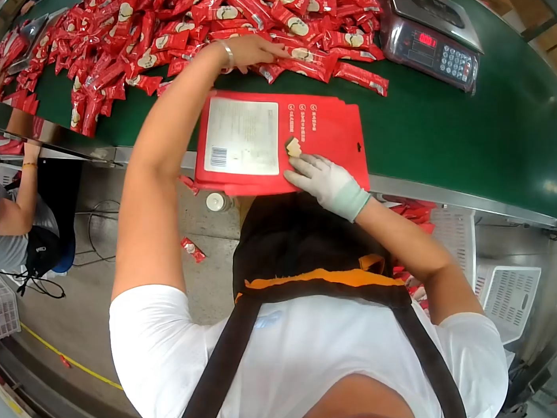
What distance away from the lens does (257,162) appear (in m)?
0.47

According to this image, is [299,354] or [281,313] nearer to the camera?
[299,354]

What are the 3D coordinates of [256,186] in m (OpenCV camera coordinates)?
(-0.042, -0.043, 0.464)

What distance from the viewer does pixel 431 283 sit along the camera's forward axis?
35.0 centimetres

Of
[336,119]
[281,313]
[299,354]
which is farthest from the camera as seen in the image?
[336,119]

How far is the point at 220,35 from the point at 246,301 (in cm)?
51.9

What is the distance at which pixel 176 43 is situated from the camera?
16.40 inches

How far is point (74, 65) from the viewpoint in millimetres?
456

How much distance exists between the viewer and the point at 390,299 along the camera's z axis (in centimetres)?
25.2

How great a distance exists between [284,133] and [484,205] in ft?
2.01

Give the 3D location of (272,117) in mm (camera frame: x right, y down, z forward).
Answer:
(-11, -192, 487)

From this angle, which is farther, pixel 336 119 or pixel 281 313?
pixel 336 119

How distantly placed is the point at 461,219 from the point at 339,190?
0.80 meters

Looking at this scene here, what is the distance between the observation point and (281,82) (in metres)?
0.49

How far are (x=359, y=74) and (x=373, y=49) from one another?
11.0 cm

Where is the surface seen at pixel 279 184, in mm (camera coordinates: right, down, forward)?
(2, -48, 473)

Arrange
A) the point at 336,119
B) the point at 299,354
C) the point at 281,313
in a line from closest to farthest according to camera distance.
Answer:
the point at 299,354
the point at 281,313
the point at 336,119

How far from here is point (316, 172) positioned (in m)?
0.42

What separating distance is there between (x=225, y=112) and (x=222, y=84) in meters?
0.10

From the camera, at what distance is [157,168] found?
0.28 meters

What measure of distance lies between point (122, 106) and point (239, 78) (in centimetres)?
31.1

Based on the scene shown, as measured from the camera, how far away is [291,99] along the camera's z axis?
489mm
